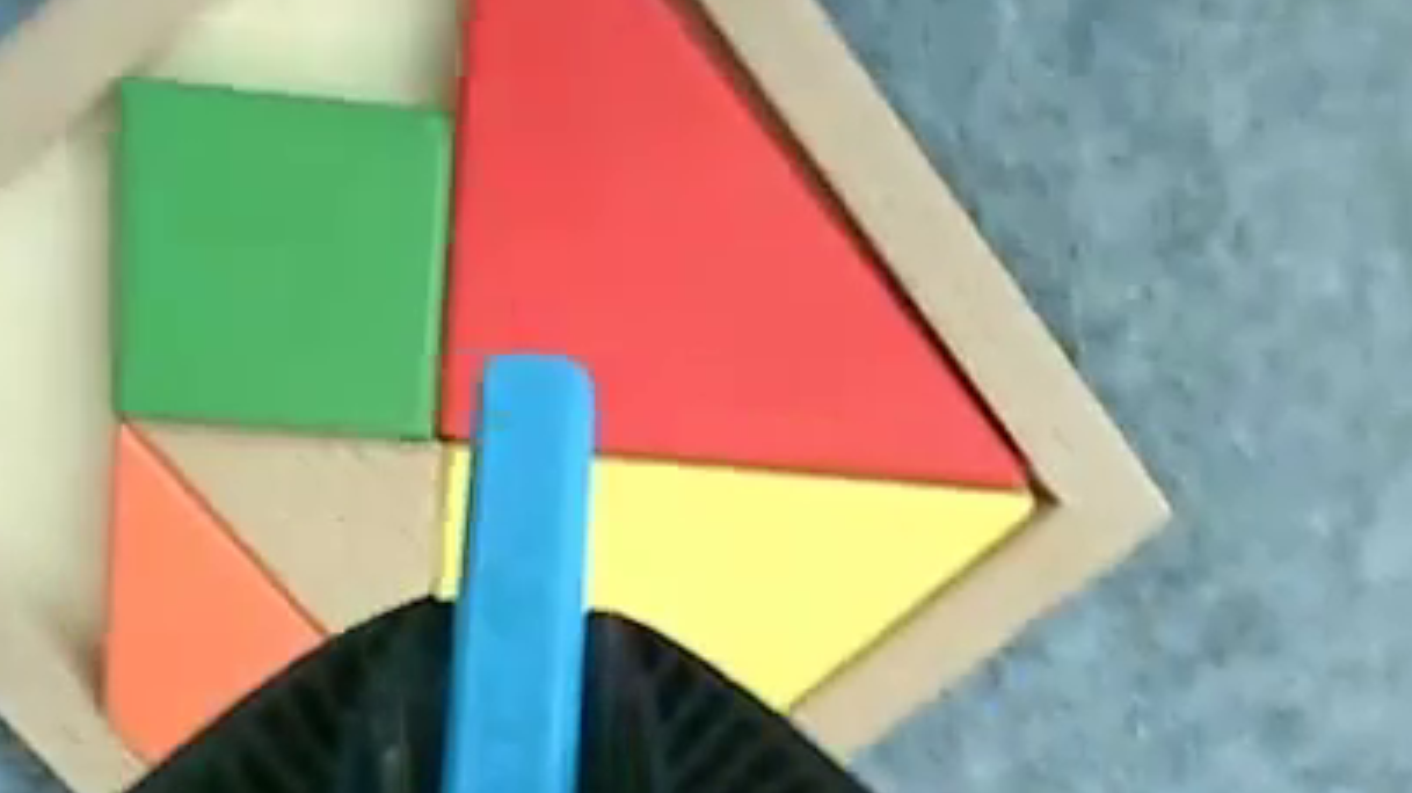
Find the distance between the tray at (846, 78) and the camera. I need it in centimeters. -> 17.0 centimeters.
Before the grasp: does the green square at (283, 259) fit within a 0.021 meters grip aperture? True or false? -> False.
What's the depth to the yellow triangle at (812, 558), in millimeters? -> 179 millimeters.
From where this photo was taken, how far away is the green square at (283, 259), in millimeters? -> 166 millimeters.
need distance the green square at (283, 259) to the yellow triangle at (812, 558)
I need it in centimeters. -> 6.8 centimeters.
